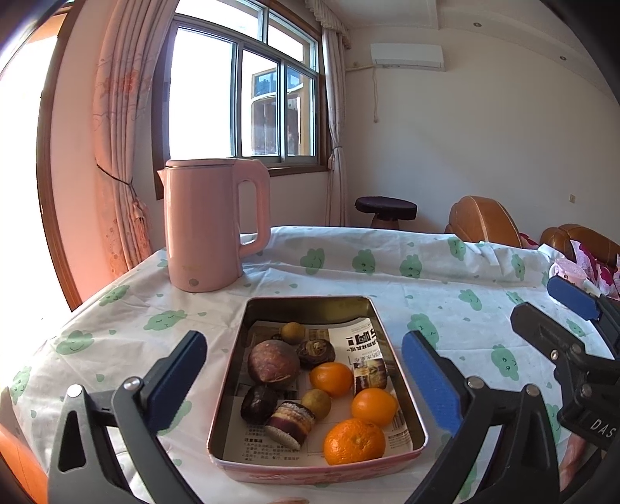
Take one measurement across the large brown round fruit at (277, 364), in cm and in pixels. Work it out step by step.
True size ≈ 4.8 cm
Edges: (248, 355), (300, 371)
Size in the image = √((300 - 248)² + (371 - 355)²) = 54 px
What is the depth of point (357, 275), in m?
0.42
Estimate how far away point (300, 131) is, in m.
1.97
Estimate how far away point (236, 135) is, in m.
1.27
